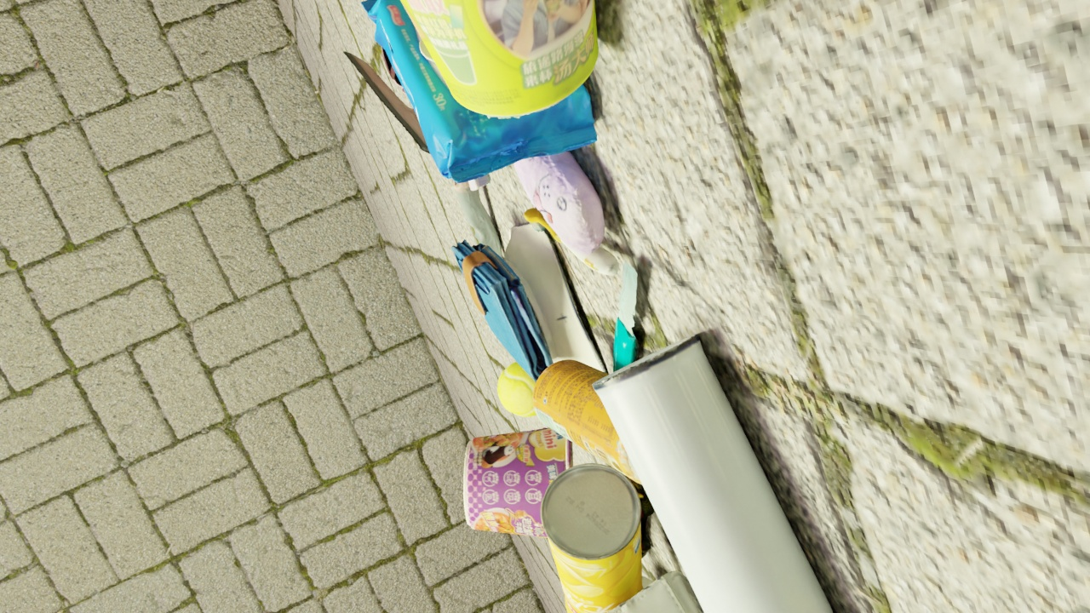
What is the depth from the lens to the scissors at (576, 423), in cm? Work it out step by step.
Opposite edges: (594, 370), (594, 455)
Physical size parallel to the image plane ≈ 8.1 cm
Size in the image = 455 − 370 = 85 px
Focal length ≈ 780 px
Distance from the camera = focal length × physical size ÷ size in the image = 780 × 8.1 ÷ 85 = 74.3 cm
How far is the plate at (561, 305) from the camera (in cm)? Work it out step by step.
Opposite edges: (522, 223), (589, 366)
Physical size parallel to the image plane ≈ 14.6 cm
Size in the image = √((589 − 522)² + (366 − 223)²) = 158 px
Distance from the camera = focal length × physical size ÷ size in the image = 780 × 14.6 ÷ 158 = 72.1 cm
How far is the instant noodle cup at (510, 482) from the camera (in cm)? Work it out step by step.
Opposite edges: (537, 429), (537, 537)
Physical size parallel to the image plane ≈ 10.0 cm
Size in the image = 537 − 429 = 108 px
Distance from the camera = focal length × physical size ÷ size in the image = 780 × 10.0 ÷ 108 = 72.2 cm
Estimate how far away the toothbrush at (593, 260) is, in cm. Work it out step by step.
Opposite edges: (524, 216), (618, 270)
Physical size parallel to the image plane ≈ 8.0 cm
Size in the image = √((618 − 524)² + (270 − 216)²) = 108 px
Distance from the camera = focal length × physical size ÷ size in the image = 780 × 8.0 ÷ 108 = 57.8 cm
